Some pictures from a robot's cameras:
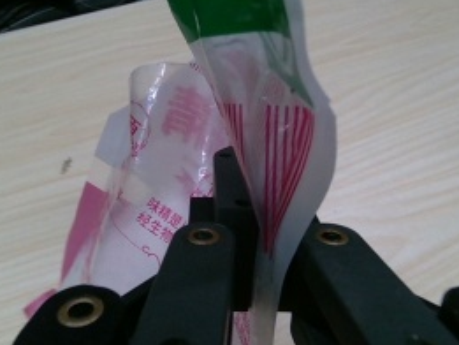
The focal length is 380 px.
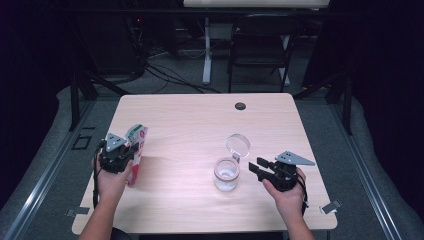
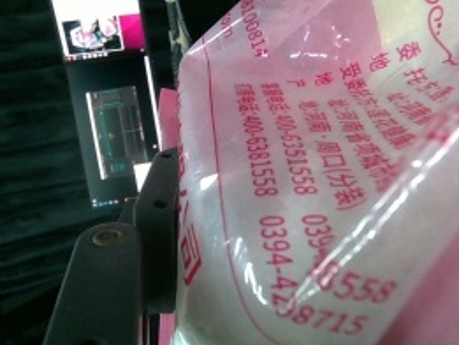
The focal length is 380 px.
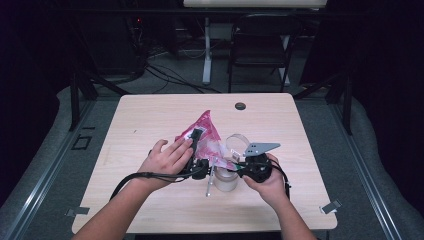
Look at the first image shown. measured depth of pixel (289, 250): 8 cm
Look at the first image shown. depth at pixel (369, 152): 28 cm
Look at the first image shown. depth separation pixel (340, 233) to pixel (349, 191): 18 cm
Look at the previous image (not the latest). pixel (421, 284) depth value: 6 cm
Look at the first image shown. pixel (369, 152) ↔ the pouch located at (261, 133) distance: 22 cm
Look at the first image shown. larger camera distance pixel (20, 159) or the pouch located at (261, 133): pixel (20, 159)
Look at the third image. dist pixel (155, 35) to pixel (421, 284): 194 cm
